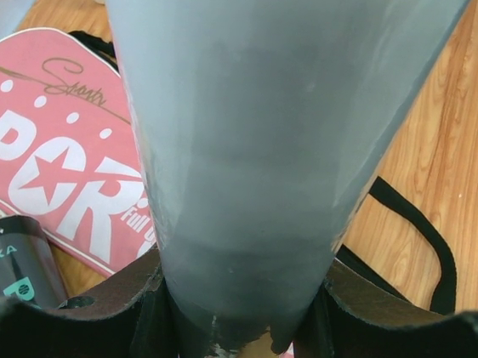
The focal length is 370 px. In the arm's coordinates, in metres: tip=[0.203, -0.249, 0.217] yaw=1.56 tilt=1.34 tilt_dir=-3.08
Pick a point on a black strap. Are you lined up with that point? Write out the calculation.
Black strap: at (385, 194)
Spot straight below the gripper: (302, 301)
Error right in the picture ≈ 0.084 m
Error up in the picture ≈ 0.095 m
Picture right, in the arm's axes = (cos(yaw), sin(yaw)) = (cos(1.56), sin(1.56)) = (0.011, 1.000)
Picture up, in the arm's axes = (-sin(yaw), cos(yaw)) = (-1.000, 0.011)
Move = error right * picture right + error up * picture up = 0.084 * (0.011, 1.000) + 0.095 * (-1.000, 0.011) = (-0.094, 0.085) m
Goal = tip + move = (0.203, -0.249) + (-0.094, 0.085) = (0.109, -0.164) m
Length of the move = sqrt((-0.094)^2 + 0.085^2) = 0.127 m
Lined up (within 0.02 m)? 0.127 >= 0.02, so no
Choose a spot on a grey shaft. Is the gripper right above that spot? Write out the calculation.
Grey shaft: at (275, 68)
Spot straight below the gripper: (302, 301)
Error right in the picture ≈ 0.033 m, after correcting for the viewing angle (in raw pixels, the point is left of the landing spot)
Error up in the picture ≈ -0.013 m, after correcting for the viewing angle (in raw pixels, the point is above the landing spot)
Picture right, in the arm's axes = (cos(yaw), sin(yaw)) = (cos(1.56), sin(1.56)) = (0.011, 1.000)
Picture up, in the arm's axes = (-sin(yaw), cos(yaw)) = (-1.000, 0.011)
Move = error right * picture right + error up * picture up = 0.033 * (0.011, 1.000) + (-0.013) * (-1.000, 0.011) = (0.013, 0.033) m
Goal = tip + move = (0.203, -0.249) + (0.013, 0.033) = (0.216, -0.216) m
Length of the move = sqrt(0.013^2 + 0.033^2) = 0.035 m
Lined up (within 0.02 m)? 0.035 >= 0.02, so no
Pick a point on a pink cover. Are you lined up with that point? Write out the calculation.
Pink cover: at (34, 139)
Spot straight below the gripper: (302, 301)
Error right in the picture ≈ -0.327 m
Error up in the picture ≈ 0.207 m
Picture right, in the arm's axes = (cos(yaw), sin(yaw)) = (cos(1.56), sin(1.56)) = (0.011, 1.000)
Picture up, in the arm's axes = (-sin(yaw), cos(yaw)) = (-1.000, 0.011)
Move = error right * picture right + error up * picture up = -0.327 * (0.011, 1.000) + 0.207 * (-1.000, 0.011) = (-0.211, -0.325) m
Goal = tip + move = (0.203, -0.249) + (-0.211, -0.325) = (-0.008, -0.574) m
Length of the move = sqrt((-0.211)^2 + (-0.325)^2) = 0.387 m
Lined up (within 0.02 m)? 0.387 >= 0.02, so no
